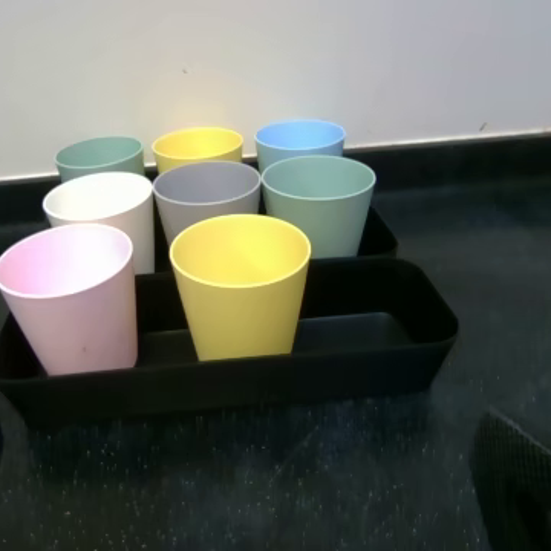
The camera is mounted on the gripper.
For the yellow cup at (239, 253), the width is 73 mm.
